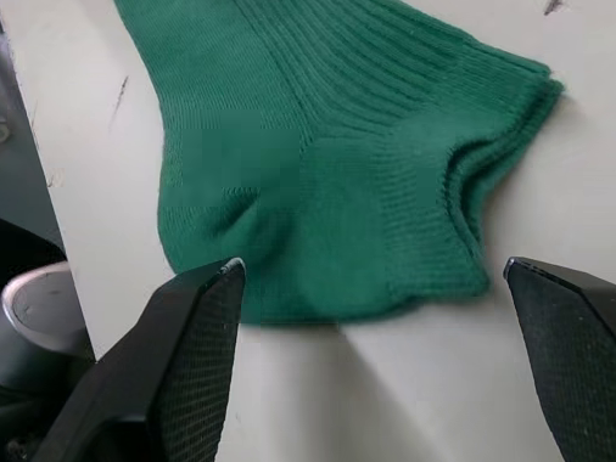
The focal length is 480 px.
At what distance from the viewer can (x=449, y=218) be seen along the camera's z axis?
4.02 inches

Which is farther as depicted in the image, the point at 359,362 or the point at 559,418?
the point at 359,362

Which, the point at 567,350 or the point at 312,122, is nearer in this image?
the point at 567,350

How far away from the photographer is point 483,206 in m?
0.115

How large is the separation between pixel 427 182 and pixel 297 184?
0.037m

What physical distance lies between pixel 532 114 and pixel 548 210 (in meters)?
0.023

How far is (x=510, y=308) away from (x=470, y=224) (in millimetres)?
21

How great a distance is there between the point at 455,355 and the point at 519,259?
0.092ft

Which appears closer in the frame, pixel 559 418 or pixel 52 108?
pixel 559 418

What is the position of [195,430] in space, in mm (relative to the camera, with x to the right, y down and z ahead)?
(-16, 29, 70)

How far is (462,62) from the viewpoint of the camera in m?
0.118

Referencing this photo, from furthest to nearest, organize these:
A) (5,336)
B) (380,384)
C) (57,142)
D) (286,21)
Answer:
(5,336)
(57,142)
(286,21)
(380,384)

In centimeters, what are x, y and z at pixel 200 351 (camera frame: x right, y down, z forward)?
(-1.6, 1.8, 7.3)

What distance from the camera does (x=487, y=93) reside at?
11.3 cm

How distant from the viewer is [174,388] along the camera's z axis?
0.204 ft

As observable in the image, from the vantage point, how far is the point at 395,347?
4.52 inches

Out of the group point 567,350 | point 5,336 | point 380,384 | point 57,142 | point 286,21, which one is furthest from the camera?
point 5,336

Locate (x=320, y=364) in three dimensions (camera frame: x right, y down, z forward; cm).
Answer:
(0.3, 3.4, 12.1)

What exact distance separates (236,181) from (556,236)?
8.2 cm

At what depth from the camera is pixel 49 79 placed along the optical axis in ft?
0.788

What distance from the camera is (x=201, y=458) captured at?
0.073m

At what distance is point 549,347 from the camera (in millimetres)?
80
